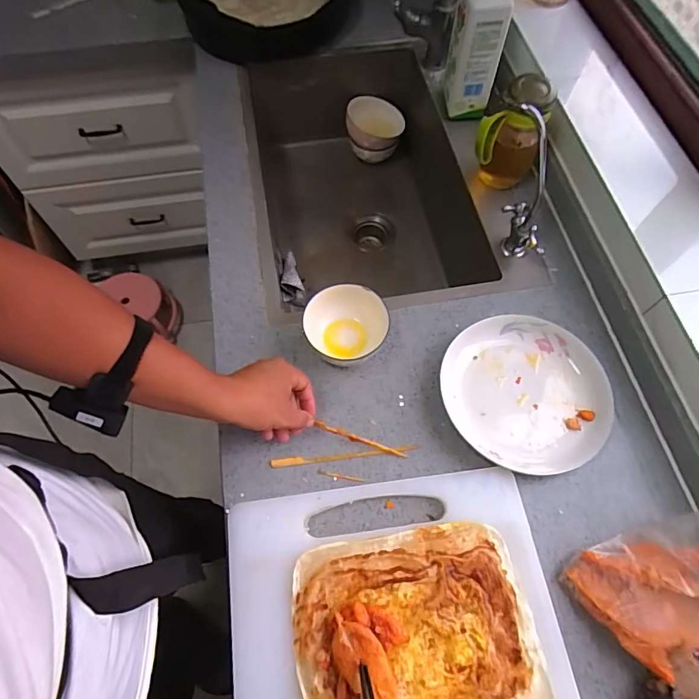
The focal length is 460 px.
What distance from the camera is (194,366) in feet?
1.520

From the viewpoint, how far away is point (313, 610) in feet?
1.624

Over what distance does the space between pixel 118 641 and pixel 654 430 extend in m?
0.654

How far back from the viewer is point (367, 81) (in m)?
0.998

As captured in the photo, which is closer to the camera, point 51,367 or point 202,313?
point 51,367

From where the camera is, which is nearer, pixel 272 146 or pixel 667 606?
pixel 667 606

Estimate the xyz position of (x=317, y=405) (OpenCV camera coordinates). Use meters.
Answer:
(-0.045, 0.077, 0.627)

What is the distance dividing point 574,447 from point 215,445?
1.024 metres

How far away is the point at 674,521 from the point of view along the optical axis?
1.766 feet

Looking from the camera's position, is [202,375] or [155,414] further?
[155,414]

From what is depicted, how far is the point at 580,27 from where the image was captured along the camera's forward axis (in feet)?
2.747

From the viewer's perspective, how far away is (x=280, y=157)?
1.060 meters

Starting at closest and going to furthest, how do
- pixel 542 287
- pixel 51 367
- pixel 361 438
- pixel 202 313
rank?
pixel 51 367 → pixel 361 438 → pixel 542 287 → pixel 202 313

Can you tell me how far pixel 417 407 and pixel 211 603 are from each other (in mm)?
928

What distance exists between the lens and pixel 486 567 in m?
0.516

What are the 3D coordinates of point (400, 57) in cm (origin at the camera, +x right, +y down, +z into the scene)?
(10.2, -58.6, 94.3)

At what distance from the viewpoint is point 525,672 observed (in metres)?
0.475

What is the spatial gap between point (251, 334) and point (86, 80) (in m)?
0.842

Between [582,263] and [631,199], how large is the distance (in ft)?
0.627

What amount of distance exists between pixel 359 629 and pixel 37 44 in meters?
1.399

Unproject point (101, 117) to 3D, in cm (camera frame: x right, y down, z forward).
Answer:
(-62.0, -57.6, 113.7)

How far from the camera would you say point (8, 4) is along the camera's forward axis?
1055 mm

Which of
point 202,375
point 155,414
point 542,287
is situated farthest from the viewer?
point 155,414
